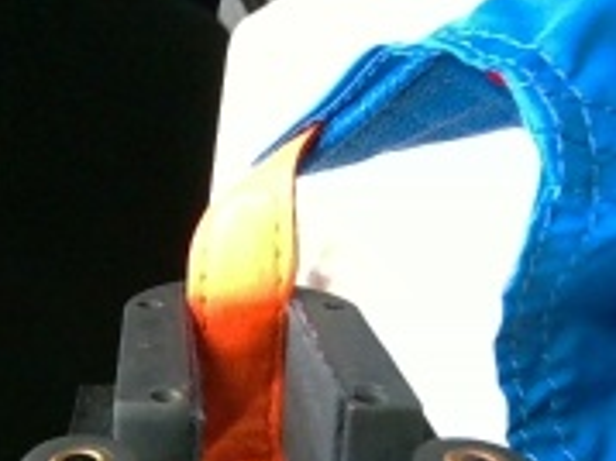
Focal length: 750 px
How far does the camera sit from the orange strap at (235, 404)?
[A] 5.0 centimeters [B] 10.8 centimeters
[B]
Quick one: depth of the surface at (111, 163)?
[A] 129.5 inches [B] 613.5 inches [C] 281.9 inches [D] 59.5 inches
[D]
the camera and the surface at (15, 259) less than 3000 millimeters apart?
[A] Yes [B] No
[A]
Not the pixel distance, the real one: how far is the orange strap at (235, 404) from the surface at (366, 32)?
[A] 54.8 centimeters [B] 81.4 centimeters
[A]
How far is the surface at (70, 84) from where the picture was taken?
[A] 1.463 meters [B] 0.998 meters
[A]
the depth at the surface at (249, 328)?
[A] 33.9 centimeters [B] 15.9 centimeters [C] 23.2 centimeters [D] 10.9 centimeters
[D]
